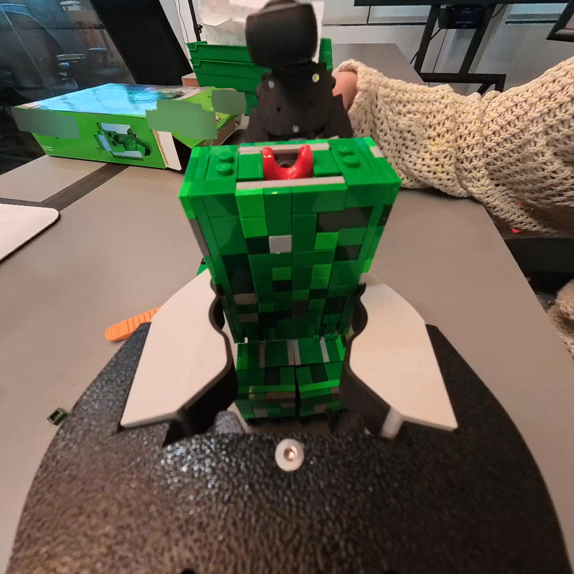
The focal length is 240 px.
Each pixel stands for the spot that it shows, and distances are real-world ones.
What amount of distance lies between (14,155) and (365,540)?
3.448 metres

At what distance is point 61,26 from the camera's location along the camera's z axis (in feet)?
8.084

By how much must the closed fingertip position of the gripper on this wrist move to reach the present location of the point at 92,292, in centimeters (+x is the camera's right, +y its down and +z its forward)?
(-18.9, 1.4, 9.0)

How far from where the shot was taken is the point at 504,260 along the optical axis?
10.06 inches

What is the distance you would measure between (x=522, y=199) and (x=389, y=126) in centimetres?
18.9

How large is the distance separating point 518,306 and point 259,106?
30.0 cm

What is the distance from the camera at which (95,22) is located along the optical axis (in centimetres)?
262.8

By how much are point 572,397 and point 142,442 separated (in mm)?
259

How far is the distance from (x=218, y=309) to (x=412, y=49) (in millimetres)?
4344

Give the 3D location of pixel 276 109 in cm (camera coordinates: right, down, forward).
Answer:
(-1.0, -16.7, 22.7)

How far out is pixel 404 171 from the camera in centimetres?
33.2

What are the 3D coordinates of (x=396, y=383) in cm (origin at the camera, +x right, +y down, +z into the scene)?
(3.1, 2.7, 6.8)

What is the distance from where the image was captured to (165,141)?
0.367 metres

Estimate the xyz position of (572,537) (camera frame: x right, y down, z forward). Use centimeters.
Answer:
(14.5, 12.7, 12.3)

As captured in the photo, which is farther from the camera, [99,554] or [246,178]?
[246,178]

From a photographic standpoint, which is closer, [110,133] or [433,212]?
[433,212]

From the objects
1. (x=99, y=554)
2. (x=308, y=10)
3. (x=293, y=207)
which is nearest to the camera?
(x=99, y=554)

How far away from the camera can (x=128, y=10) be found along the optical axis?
1001 millimetres

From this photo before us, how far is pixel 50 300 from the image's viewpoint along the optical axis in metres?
0.228

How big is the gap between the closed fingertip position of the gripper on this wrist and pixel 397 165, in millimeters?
287

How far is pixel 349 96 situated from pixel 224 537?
0.375 m

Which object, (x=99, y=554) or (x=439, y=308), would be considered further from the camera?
(x=439, y=308)

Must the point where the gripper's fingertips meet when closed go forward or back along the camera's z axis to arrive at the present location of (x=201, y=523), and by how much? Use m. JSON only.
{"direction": "back", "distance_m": 0.103}

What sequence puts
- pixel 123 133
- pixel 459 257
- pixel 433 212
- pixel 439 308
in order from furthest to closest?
pixel 123 133, pixel 433 212, pixel 459 257, pixel 439 308

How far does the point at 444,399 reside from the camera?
6.4 centimetres

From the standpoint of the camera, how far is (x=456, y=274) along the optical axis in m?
0.244

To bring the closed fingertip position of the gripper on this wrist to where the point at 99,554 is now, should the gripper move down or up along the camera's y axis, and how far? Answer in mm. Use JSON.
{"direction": "down", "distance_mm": 51}
